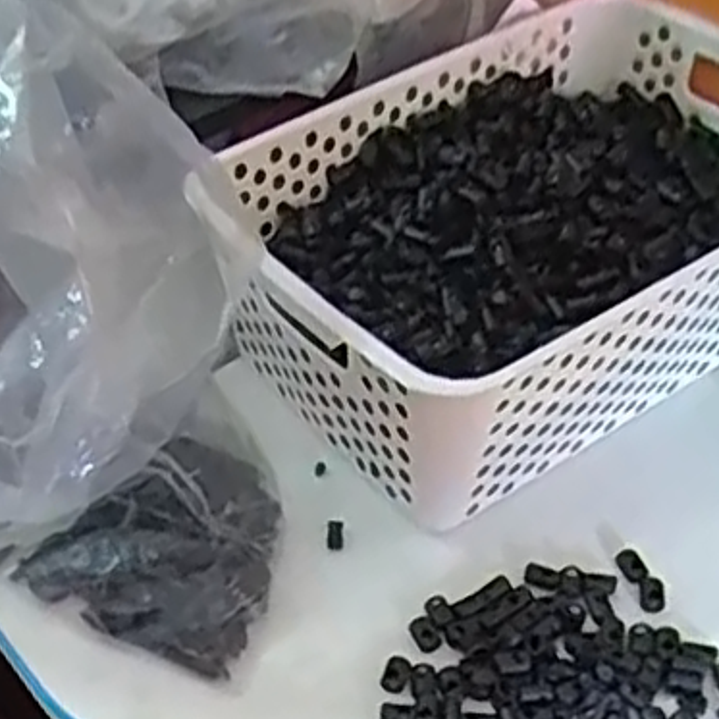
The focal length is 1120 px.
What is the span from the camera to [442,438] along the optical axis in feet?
1.63

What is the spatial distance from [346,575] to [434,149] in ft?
0.82

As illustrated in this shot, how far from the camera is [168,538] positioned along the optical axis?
0.50 metres

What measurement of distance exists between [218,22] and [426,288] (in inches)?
8.98

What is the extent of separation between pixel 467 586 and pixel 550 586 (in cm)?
3.8

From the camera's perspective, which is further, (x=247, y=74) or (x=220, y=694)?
(x=247, y=74)

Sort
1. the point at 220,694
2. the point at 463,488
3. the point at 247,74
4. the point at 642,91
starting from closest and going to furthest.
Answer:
the point at 220,694 → the point at 463,488 → the point at 247,74 → the point at 642,91

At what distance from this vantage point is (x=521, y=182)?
2.012 ft

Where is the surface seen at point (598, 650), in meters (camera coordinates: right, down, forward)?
(0.104, 0.128, 0.489)

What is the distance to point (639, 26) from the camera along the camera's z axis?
74.1 centimetres

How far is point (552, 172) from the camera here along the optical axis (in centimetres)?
62.5

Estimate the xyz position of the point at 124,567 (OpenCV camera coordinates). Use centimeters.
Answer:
(-10.5, 9.3, 48.7)

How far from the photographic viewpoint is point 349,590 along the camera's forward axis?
51.4 centimetres

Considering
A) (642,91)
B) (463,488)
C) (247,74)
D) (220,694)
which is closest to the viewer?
(220,694)

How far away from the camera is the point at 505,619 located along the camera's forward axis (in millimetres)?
501

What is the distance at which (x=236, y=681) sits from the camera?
1.572 ft

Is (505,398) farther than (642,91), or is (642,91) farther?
(642,91)

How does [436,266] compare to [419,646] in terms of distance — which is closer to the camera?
[419,646]

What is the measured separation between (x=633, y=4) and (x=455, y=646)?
0.43 m

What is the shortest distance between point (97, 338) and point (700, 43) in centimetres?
44.6

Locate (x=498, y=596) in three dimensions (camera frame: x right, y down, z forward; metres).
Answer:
(0.063, 0.109, 0.512)

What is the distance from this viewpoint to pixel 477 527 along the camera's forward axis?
543 millimetres

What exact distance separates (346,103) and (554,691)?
0.34 meters
